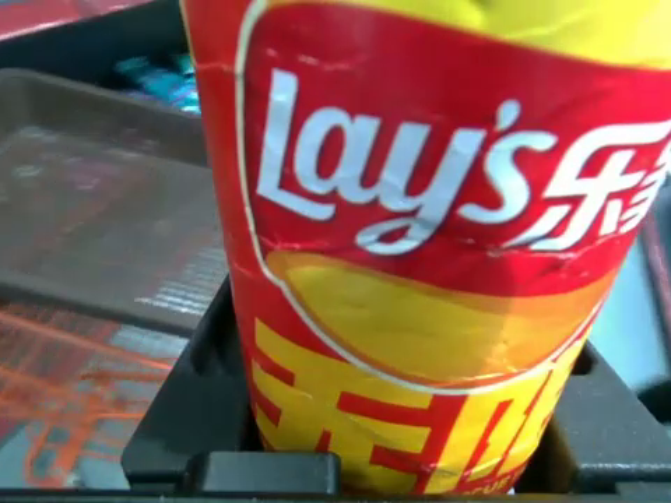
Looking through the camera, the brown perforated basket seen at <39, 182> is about 24.5 in away.
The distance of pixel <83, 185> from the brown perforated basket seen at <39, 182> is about 2.0 in.
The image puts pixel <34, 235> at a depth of 22.2 in.
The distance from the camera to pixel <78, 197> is 24.5 in.
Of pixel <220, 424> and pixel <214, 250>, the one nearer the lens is pixel <220, 424>.
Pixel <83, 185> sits 25.2 in from the camera.
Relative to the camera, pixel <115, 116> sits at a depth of 26.1 in.
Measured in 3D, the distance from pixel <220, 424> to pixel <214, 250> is 22.4 in.
